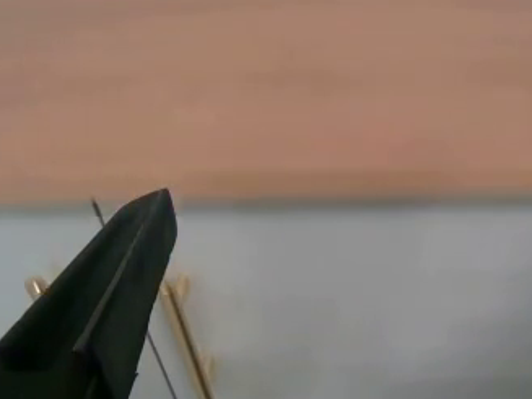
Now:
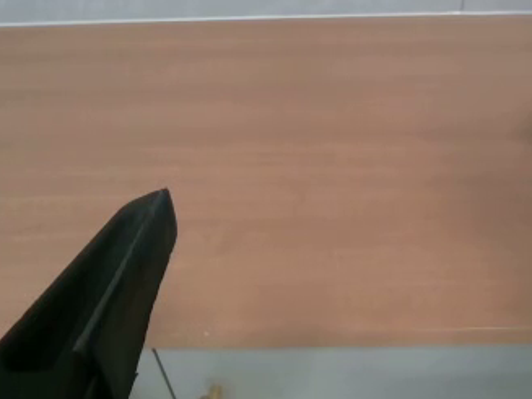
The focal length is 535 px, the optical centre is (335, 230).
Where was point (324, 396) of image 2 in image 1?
[318, 274]
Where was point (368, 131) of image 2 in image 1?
[373, 0]
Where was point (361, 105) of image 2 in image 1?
out of view
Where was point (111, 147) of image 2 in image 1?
[67, 14]
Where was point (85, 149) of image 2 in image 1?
[36, 15]
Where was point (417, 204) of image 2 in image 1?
[434, 56]
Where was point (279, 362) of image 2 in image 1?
[257, 212]
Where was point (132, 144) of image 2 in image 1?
[93, 12]
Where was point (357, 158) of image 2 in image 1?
[359, 21]
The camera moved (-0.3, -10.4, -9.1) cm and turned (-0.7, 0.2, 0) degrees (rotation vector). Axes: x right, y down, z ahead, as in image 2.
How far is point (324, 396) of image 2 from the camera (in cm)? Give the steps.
Same point in image 1: (318, 274)
Lens distortion: small
With the camera's turn undone = (318, 274) rotated by (0.7, -0.2, 0) degrees = (316, 267)
Shift in y = 267 - 396 = -129 px
Pixels from centre = 267 - 230 = 37 px
Depth = (focal length · move down - pixels from centre · move ahead) / shift = (535 · (-10.4) - 37 · (-9.1)) / (-129) = (-5564 - (-336.7)) / (-129) = -5227.3 / (-129) = 40.5 cm
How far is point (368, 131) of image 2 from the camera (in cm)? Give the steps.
Same point in image 1: (373, 0)
Lens distortion: small
With the camera's turn undone = (373, 0) rotated by (0.7, -0.2, 0) degrees = (371, -8)
Shift in y = -8 - 131 = -139 px
Pixels from centre = -8 - 230 = -238 px
Depth = (focal length · move down - pixels from centre · move ahead) / shift = (535 · (-10.4) - (-238) · (-9.1)) / (-139) = (-5564 - 2165.8) / (-139) = -7729.8 / (-139) = 55.6 cm
